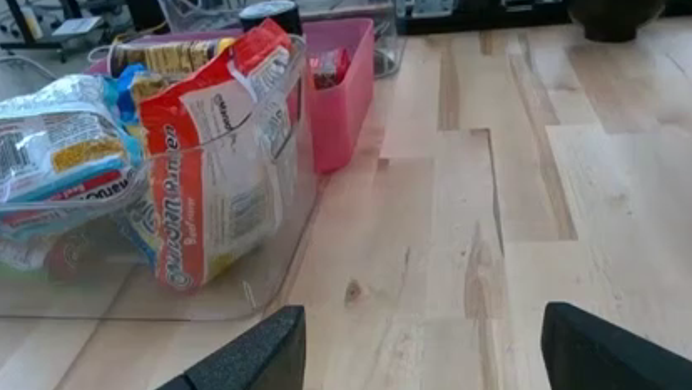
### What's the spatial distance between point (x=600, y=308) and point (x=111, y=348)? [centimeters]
I get 25.5 cm.

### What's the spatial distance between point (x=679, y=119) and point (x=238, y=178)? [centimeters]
I get 35.1 cm.

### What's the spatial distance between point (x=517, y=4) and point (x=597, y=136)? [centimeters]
I get 33.3 cm.

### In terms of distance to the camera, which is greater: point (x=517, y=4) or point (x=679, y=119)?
I think point (x=517, y=4).

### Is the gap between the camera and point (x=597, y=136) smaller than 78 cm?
yes

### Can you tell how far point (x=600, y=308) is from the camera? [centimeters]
Close to 26.0 cm.

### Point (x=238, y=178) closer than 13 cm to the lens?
no

